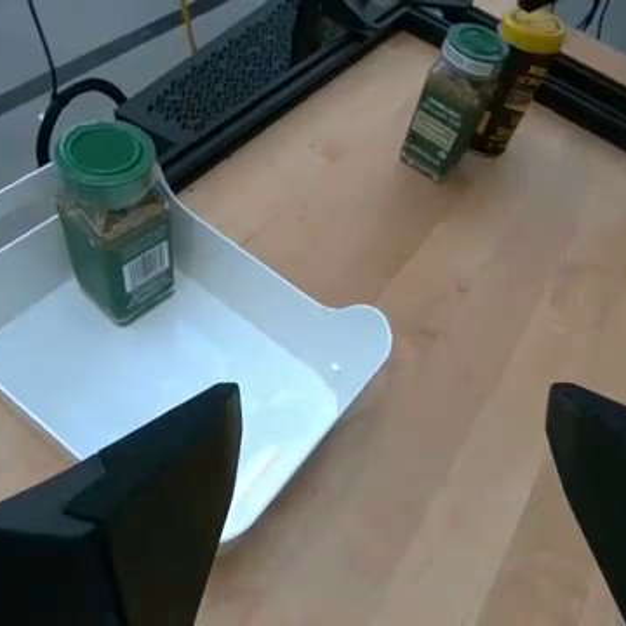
If you want to line up with the green-lidded spice jar at pixel (461, 84), is it a left or a right move?
right
In the direction the gripper is pointing, how far off is the white tray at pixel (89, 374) (centimetres)? Number only.
18.0
Is the white tray leftward or rightward of the gripper?
left
vertical offset of the green-lidded spice jar at pixel (461, 84) from the tool axis in the gripper's frame (centimetres)? Number only. Use signs: + is up.
7.5
